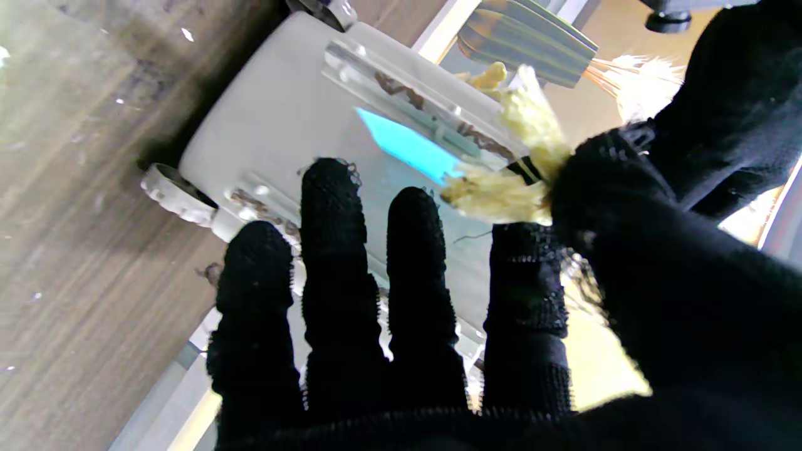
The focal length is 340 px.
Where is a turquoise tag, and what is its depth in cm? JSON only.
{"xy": [406, 146], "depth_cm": 22.7}
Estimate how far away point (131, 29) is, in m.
0.18
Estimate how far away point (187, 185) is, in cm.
24.0
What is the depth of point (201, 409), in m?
0.45
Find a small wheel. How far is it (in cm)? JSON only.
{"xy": [173, 195], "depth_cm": 22.7}
